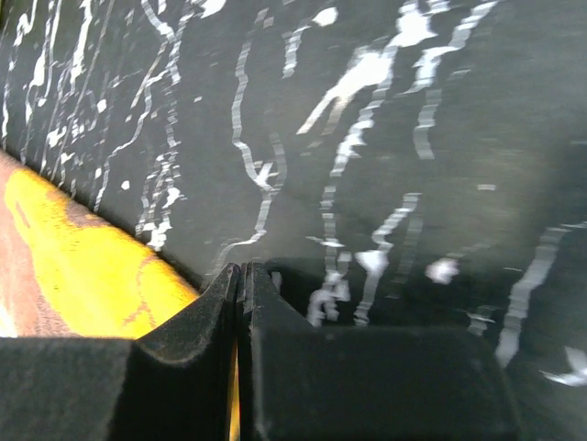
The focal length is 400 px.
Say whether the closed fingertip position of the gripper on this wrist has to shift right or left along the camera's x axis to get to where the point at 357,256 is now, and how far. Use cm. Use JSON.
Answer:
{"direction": "right", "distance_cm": 4.0}

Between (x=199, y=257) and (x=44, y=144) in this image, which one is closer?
(x=199, y=257)

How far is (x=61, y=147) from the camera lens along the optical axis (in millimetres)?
232

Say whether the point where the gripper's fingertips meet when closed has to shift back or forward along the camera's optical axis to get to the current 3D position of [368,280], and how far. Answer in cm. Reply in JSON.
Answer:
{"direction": "back", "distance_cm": 1.9}

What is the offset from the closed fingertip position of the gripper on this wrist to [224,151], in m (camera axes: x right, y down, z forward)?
(-0.009, -0.047, 0.013)

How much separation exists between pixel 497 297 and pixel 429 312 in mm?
19

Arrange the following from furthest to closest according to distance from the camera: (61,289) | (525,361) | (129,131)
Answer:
(61,289) → (129,131) → (525,361)

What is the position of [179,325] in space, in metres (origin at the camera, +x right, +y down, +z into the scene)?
(-0.025, 0.023, 0.084)

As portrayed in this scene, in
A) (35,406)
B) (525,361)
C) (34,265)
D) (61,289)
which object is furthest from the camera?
(34,265)

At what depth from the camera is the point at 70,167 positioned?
228 millimetres

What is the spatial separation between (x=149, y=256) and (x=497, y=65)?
15.3 centimetres

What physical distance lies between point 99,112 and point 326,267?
0.157 meters

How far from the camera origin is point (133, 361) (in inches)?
1.47

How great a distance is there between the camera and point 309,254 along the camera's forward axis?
0.141 m

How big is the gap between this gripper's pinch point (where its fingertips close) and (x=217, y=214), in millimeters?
29

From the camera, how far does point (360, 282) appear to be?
0.429ft

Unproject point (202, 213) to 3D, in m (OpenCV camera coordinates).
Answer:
(-0.039, -0.003, 0.169)

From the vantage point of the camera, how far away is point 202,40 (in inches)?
6.57

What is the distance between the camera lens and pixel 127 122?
196 millimetres

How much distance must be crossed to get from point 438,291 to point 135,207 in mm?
146

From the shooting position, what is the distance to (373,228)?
0.128 meters

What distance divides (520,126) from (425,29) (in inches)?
1.54

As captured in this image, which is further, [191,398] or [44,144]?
[44,144]

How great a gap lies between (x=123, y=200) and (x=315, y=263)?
116mm

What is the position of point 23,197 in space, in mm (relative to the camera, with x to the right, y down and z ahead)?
(-172, -14, 240)

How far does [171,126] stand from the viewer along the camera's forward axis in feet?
0.586

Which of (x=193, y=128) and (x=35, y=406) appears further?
(x=193, y=128)
